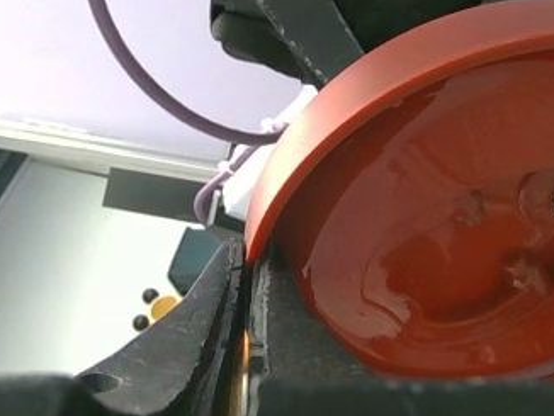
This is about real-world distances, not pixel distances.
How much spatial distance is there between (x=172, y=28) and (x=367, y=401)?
2.647ft

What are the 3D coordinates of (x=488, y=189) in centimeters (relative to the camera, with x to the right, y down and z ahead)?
(4.7, -0.4, 14.9)

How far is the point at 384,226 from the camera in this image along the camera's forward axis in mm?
153

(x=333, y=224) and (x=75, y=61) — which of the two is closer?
(x=333, y=224)

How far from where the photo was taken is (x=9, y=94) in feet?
3.031

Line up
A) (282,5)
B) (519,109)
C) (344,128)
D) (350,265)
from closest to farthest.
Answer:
(344,128) → (519,109) → (350,265) → (282,5)

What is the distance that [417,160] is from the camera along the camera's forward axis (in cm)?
14.1

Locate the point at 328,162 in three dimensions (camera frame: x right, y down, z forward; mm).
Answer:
(11, -10, 137)

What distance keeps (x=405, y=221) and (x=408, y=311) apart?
2.7 centimetres

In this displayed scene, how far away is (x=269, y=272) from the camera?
12.1 cm

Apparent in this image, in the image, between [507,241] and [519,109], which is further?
[507,241]

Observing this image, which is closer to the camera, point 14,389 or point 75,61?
point 14,389

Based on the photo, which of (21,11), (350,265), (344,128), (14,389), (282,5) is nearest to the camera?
(14,389)

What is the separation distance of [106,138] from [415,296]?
841 millimetres

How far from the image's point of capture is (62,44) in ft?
2.776

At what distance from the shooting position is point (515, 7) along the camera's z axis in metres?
0.117

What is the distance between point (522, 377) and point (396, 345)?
3.6 centimetres

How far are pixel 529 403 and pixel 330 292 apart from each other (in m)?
0.125

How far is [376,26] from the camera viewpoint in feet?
0.681

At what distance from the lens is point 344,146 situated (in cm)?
13.5

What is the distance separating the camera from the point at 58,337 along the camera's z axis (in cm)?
287.8

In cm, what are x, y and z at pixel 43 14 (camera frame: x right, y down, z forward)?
(-29.1, -24.1, 81.7)

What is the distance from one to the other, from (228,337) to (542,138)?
84mm
